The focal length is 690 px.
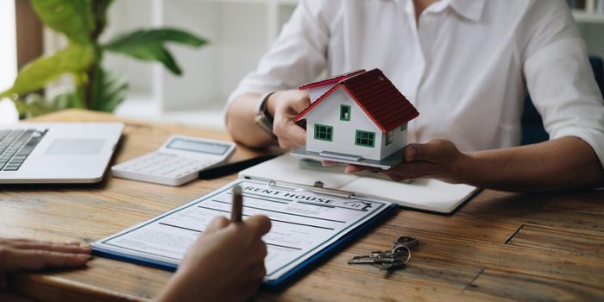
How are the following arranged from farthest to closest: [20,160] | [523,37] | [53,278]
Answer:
[523,37] > [20,160] > [53,278]

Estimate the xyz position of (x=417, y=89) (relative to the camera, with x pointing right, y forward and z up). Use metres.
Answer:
(0.26, 1.59, 0.14)

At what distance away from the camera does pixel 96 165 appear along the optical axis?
127 cm

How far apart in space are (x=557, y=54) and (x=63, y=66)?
1.69 meters

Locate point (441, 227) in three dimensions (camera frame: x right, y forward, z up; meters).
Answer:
(0.21, 1.04, -0.11)

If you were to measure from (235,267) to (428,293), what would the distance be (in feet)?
0.74

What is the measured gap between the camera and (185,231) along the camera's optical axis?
0.96 meters

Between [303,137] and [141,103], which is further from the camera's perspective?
[141,103]

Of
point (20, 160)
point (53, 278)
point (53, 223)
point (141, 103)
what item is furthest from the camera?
point (141, 103)

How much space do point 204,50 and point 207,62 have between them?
0.06 meters

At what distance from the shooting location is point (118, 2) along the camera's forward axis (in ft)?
11.1

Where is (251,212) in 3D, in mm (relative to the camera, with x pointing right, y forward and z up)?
(-76, 1052, -93)

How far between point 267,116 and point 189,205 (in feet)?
1.21

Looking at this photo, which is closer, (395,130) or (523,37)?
(395,130)

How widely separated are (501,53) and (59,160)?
950 mm

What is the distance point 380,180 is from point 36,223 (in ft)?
1.90

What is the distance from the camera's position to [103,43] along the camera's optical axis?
2.53 m

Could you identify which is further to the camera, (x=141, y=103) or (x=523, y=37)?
(x=141, y=103)

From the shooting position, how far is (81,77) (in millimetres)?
2539

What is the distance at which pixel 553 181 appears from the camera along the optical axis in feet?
4.02

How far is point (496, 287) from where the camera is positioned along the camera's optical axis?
82 cm

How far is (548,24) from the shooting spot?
1.48m

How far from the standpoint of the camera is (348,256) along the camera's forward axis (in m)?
0.91
